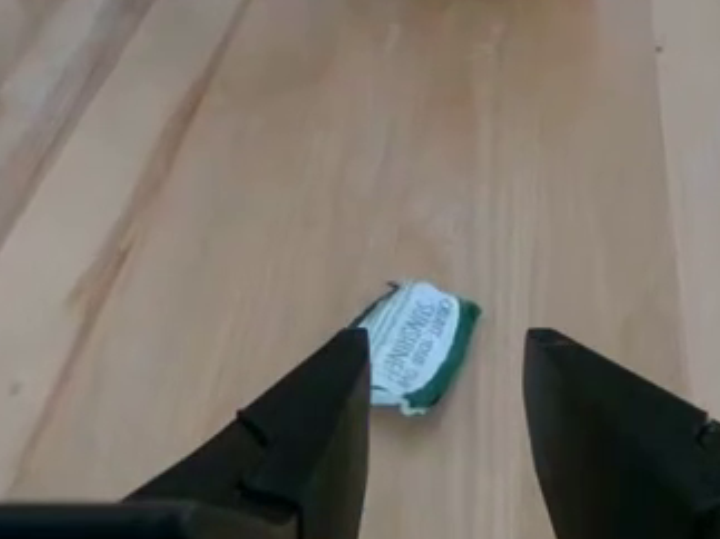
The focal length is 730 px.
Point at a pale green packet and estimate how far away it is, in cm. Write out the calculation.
Pixel: (417, 321)
Opposite edges: (353, 323), (458, 368)
Size in pixels = sqrt((458 - 353)^2 + (368 - 323)^2) = 114 px
True size: about 3.4 cm
Distance = focal length * true size / size in pixels = 730 * 3.4 / 114 = 21.8 cm
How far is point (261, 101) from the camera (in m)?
0.303
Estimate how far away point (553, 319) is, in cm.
23.0
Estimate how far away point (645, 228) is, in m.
0.251
